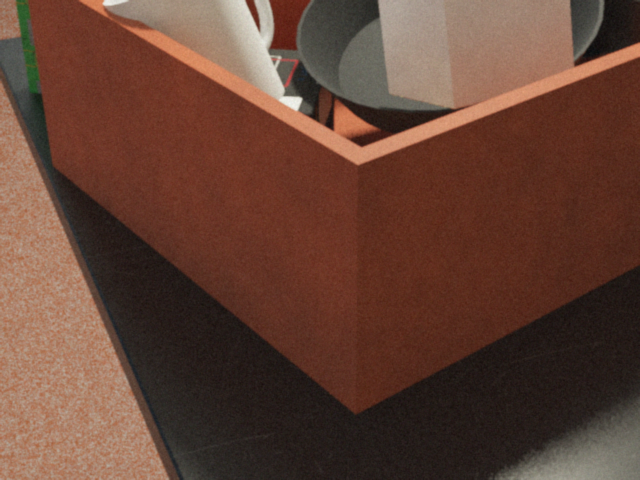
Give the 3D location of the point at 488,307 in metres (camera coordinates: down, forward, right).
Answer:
(0.043, 0.734, 0.107)

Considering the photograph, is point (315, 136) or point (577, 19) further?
point (577, 19)

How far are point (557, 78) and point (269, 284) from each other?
0.22 meters

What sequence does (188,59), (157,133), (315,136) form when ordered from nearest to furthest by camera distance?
(315,136)
(188,59)
(157,133)

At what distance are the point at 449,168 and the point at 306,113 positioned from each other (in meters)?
0.24

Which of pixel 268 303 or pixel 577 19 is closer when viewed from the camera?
pixel 268 303

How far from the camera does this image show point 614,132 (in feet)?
2.42

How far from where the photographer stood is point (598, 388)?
71.3 centimetres

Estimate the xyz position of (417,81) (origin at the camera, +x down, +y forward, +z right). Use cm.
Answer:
(-11.1, 81.0, 6.8)

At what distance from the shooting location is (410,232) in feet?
2.15

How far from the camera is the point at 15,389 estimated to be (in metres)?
1.78

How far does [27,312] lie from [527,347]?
135.5 cm

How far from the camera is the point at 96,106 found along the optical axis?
2.792 feet

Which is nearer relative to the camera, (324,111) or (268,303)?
(268,303)

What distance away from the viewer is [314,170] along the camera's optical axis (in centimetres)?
64.0

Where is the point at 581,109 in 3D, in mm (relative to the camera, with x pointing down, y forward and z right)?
(-80, 706, 159)

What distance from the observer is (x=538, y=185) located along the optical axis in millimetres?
712

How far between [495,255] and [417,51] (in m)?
0.17

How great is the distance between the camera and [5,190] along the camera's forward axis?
7.550ft

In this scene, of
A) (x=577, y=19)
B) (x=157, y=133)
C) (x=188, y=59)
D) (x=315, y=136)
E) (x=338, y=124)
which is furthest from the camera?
(x=338, y=124)

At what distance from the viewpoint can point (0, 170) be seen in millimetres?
2372

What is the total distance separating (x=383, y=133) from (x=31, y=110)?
323 millimetres

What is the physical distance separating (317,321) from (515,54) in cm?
24.1
